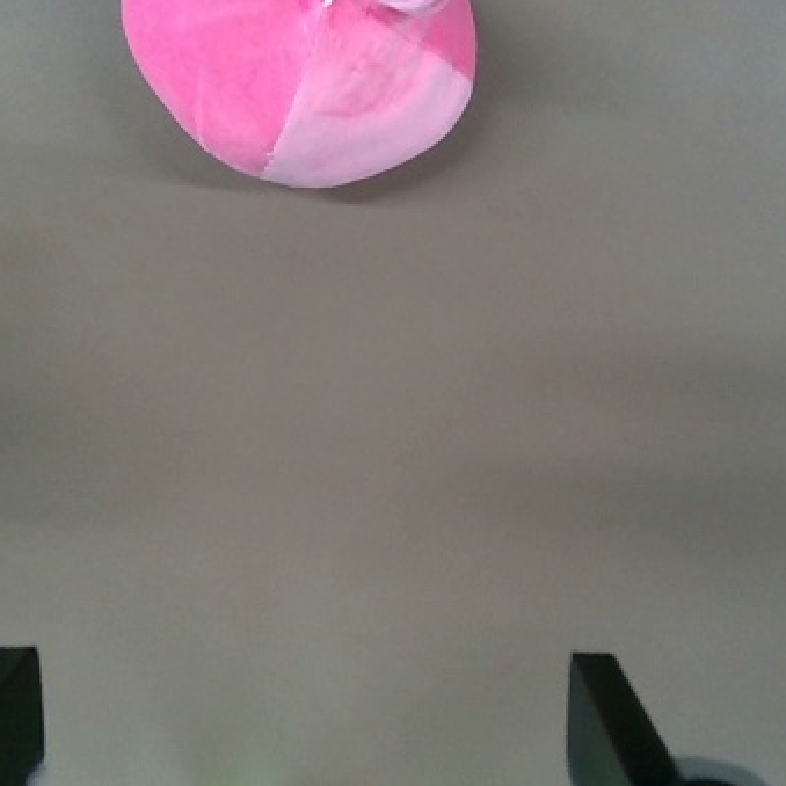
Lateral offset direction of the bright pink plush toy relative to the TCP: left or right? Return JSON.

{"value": "left"}

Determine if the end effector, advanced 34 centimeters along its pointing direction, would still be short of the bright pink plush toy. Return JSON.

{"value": false}

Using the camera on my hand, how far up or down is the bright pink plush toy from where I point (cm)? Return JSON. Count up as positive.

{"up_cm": 17.3}

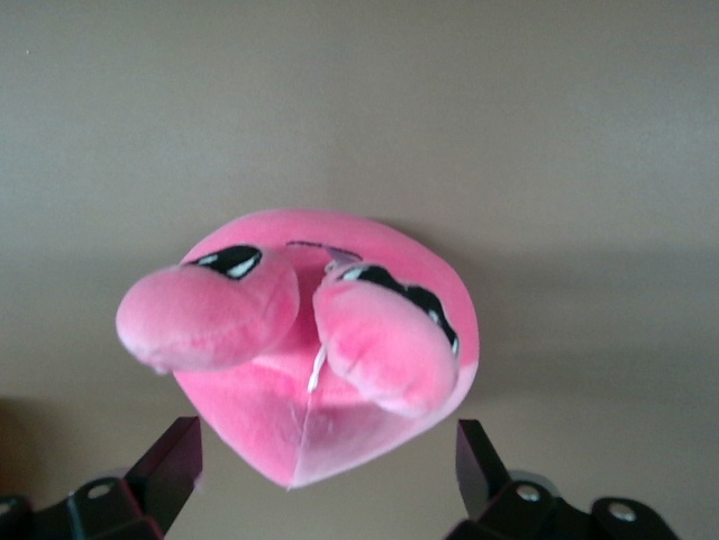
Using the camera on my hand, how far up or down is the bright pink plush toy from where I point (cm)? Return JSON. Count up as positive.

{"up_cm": 3.7}

